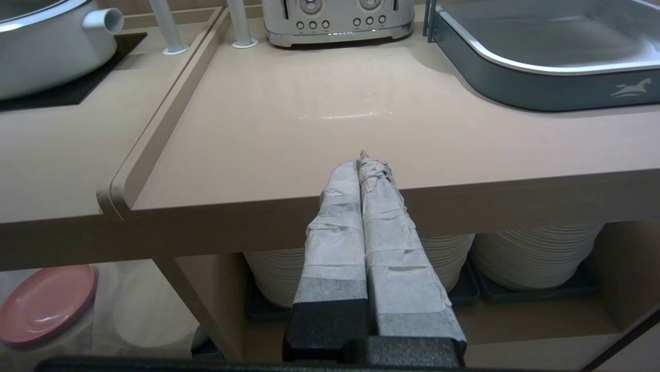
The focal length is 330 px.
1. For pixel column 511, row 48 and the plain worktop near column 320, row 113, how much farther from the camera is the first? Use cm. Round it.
9
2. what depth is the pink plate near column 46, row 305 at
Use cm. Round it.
71
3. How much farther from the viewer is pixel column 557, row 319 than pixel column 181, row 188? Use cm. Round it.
32
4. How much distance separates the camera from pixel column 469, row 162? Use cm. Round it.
36
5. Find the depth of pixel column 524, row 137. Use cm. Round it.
39
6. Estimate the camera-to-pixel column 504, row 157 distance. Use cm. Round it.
37
